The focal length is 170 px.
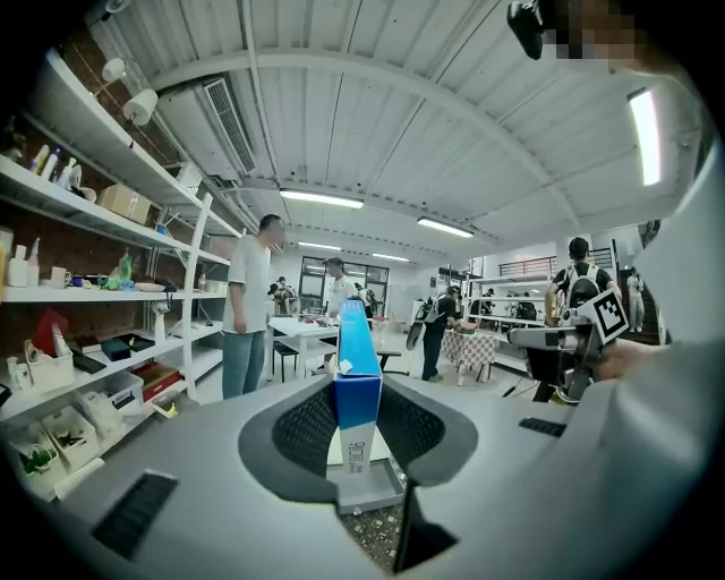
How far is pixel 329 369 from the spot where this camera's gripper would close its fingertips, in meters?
2.49

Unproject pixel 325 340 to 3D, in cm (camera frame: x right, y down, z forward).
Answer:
(-42.3, 64.4, 213.5)

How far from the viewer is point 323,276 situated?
5.22 meters

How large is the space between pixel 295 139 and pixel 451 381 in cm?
392.4

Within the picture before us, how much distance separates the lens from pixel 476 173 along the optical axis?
1.70 metres

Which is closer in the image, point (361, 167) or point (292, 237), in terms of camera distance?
point (361, 167)

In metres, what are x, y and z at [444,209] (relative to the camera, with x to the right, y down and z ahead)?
(1.542, -1.467, 2.688)

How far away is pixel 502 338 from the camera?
9.026 feet

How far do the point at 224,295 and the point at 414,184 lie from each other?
301.1 cm

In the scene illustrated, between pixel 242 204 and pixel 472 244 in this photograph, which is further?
pixel 472 244

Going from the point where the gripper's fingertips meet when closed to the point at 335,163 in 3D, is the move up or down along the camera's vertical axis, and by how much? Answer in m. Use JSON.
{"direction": "up", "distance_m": 1.736}

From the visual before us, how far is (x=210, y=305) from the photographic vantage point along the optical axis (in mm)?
1999

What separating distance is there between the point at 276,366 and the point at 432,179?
3.49 m

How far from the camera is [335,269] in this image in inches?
84.36

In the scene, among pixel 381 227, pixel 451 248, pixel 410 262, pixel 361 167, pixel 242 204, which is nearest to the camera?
pixel 361 167

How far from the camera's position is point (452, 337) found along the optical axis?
7.979ft

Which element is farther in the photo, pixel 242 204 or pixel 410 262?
pixel 410 262

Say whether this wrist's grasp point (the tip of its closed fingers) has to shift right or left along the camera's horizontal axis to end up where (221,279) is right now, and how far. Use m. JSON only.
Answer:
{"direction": "left", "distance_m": 1.982}

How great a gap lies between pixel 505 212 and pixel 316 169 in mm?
3166

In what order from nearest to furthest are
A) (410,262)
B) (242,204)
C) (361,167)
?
(361,167) → (242,204) → (410,262)

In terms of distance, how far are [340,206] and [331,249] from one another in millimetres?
2047

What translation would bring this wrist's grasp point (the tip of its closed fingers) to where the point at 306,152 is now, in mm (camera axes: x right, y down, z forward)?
(-655, -1782, 1619)

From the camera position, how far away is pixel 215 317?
2.02m

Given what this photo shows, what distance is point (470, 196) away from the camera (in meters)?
2.18

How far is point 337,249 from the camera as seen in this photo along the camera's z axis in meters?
4.98

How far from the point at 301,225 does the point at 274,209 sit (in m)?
0.96

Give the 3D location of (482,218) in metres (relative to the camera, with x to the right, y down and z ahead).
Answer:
(2.329, -1.374, 2.657)
